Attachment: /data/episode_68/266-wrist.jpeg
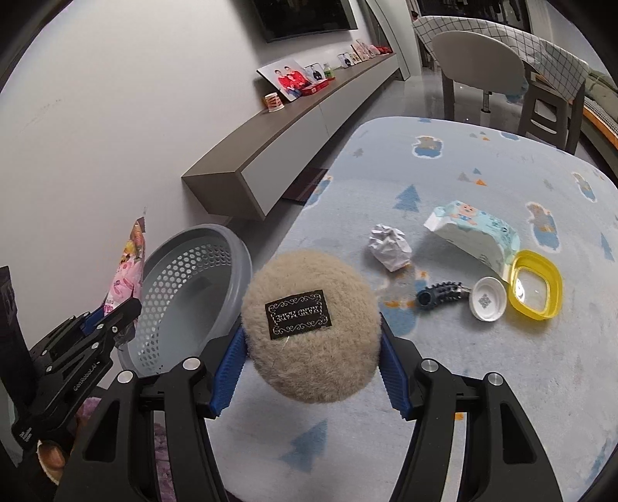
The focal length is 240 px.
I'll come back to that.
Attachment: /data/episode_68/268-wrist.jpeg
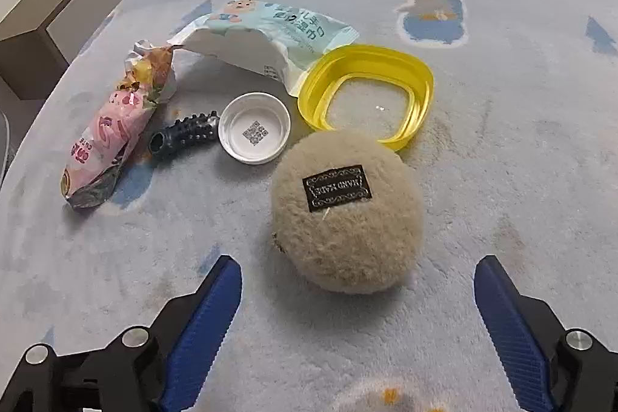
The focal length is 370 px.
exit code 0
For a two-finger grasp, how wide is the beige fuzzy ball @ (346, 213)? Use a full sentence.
From the image, the width of the beige fuzzy ball @ (346, 213) is estimated at 63 mm.
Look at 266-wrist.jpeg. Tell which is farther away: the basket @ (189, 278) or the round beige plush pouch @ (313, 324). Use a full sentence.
Ranking the basket @ (189, 278) and the round beige plush pouch @ (313, 324) by depth, the farther comes out as the basket.
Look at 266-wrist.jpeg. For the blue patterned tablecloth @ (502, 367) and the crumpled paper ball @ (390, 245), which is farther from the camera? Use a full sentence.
Between the blue patterned tablecloth @ (502, 367) and the crumpled paper ball @ (390, 245), the more distant from the lens is the crumpled paper ball.
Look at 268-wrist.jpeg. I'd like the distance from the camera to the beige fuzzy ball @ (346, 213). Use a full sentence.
The camera sees the beige fuzzy ball @ (346, 213) at a depth of 139 mm.
